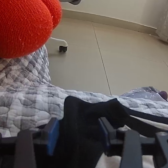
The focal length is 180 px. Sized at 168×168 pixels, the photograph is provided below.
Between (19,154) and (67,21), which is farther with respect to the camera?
(67,21)

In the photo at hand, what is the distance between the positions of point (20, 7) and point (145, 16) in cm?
209.3

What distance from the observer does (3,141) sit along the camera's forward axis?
8.6 centimetres

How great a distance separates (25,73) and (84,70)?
800 mm

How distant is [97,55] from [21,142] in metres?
1.284

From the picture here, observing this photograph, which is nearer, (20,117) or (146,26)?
(20,117)

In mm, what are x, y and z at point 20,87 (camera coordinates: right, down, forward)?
(-98, 6, 272)

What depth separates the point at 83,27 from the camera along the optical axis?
1.809m

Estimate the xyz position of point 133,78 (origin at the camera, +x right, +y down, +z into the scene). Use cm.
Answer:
(32.5, -3.2, 117.0)

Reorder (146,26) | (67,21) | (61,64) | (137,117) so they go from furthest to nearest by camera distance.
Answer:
(146,26), (67,21), (61,64), (137,117)

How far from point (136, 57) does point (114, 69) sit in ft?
1.145

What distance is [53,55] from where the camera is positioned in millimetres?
1204

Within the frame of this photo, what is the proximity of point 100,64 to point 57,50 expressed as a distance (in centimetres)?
32.2

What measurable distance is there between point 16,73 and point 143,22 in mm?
2098

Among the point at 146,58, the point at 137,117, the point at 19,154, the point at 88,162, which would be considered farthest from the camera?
the point at 146,58

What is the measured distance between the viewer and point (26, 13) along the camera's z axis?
10.41 inches

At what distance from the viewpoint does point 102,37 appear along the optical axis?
1670mm

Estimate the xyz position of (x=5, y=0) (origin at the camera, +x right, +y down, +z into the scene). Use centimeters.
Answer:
(-12.5, -13.3, 25.1)

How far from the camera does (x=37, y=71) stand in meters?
0.400

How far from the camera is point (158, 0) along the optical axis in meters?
1.913

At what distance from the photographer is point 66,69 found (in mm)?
1094

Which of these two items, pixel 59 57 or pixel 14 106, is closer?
pixel 14 106

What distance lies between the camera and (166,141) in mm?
87
